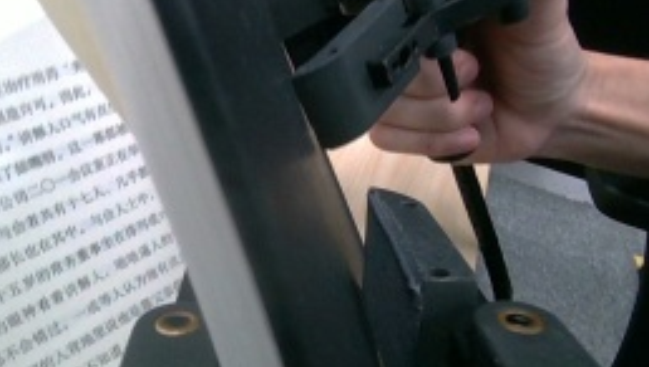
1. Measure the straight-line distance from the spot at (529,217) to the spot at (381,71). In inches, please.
59.7 inches
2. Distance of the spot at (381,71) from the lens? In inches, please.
5.5 inches
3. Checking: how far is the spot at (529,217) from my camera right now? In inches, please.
61.1 inches
